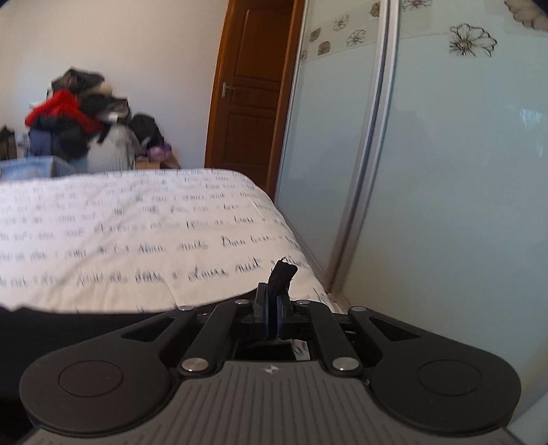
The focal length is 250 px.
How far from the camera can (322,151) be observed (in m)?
1.009

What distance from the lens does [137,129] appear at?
182.0 centimetres

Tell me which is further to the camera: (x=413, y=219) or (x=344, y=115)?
(x=344, y=115)

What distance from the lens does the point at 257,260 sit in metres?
0.331

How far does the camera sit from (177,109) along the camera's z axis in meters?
2.059

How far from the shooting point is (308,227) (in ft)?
3.692

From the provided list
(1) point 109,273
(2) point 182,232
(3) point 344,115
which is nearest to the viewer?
(1) point 109,273

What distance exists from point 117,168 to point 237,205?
5.255 ft

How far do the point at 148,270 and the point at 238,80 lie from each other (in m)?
2.327

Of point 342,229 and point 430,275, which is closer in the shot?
point 430,275

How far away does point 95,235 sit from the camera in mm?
335

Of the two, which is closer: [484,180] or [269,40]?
[484,180]

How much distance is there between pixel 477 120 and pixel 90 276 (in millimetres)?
726

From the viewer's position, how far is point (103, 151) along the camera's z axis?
1546mm

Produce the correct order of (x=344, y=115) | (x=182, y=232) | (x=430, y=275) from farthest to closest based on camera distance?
(x=344, y=115) > (x=430, y=275) > (x=182, y=232)

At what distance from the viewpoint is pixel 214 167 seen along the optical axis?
7.793 ft

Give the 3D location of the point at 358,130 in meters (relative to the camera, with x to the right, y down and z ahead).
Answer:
(0.285, -0.332, 0.769)

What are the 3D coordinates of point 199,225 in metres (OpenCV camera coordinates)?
(-0.116, -0.010, 0.403)

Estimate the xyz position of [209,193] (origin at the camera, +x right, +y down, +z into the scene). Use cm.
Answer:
(-13.5, -8.2, 53.7)

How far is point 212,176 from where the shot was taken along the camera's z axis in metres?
0.647

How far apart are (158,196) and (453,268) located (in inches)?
26.25

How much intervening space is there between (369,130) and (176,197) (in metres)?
0.581

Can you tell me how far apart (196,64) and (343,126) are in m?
1.839
